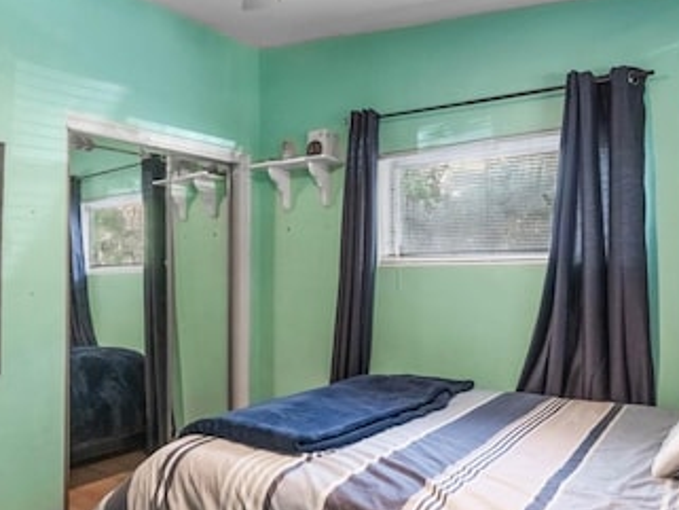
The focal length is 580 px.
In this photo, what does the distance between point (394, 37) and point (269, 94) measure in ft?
2.98

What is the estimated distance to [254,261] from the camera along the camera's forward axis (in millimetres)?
3753

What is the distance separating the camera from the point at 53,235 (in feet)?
8.88

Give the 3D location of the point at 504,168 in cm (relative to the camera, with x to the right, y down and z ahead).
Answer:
(89, -46, 305)

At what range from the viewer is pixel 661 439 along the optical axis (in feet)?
6.36

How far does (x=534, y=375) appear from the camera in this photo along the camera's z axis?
9.05 feet

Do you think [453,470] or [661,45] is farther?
[661,45]

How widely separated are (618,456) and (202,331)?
8.23 ft

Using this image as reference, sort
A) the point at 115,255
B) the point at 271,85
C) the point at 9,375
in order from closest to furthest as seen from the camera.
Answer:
the point at 9,375, the point at 115,255, the point at 271,85

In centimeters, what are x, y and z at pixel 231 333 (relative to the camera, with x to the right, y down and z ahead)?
(-67, 50, 374)

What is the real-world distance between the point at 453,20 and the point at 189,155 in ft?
5.49

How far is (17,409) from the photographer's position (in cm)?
257

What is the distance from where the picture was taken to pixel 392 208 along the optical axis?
11.1 feet

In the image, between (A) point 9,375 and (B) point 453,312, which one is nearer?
(A) point 9,375

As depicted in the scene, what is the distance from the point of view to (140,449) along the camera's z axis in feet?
10.7

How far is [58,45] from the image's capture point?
2.75 meters

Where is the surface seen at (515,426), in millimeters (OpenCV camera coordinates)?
(655, 636, 2100)

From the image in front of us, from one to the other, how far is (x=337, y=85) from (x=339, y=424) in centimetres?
228

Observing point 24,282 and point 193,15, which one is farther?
point 193,15

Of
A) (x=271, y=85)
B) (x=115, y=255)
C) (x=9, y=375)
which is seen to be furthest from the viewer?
(x=271, y=85)

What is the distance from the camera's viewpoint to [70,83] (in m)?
2.79

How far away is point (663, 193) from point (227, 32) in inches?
102

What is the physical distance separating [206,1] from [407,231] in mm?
1633
